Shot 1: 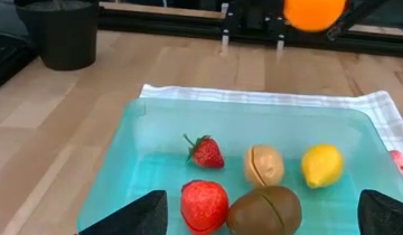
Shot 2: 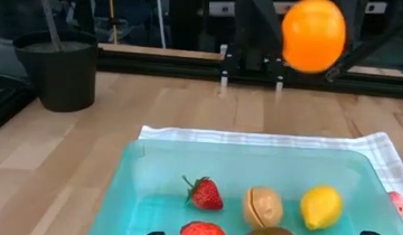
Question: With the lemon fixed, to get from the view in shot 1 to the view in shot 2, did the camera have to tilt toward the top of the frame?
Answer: yes

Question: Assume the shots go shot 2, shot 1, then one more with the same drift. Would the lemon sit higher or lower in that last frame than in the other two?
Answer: higher

